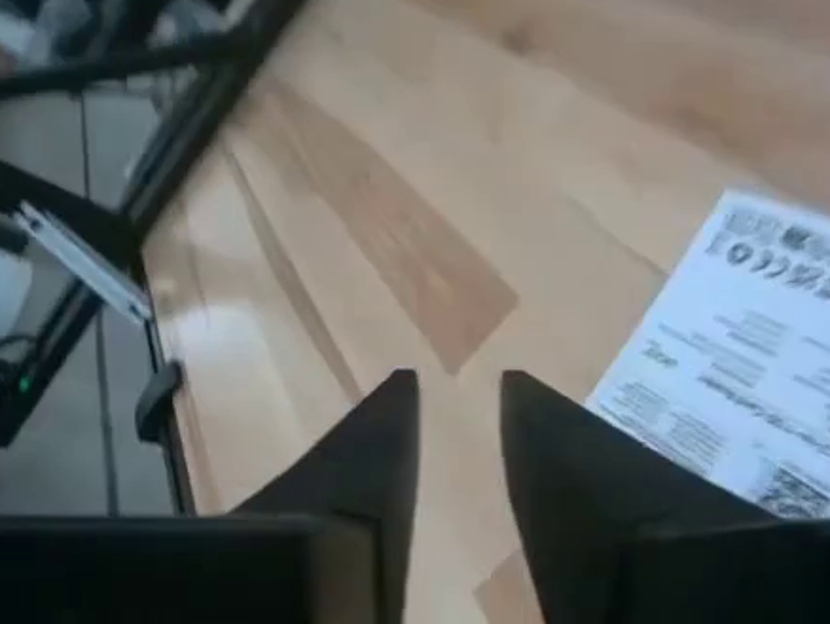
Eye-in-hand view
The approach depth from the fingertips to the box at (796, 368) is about 5.4cm.
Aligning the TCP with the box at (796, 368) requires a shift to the right.
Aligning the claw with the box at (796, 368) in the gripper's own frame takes 9.8cm to the right and 2.5cm down.
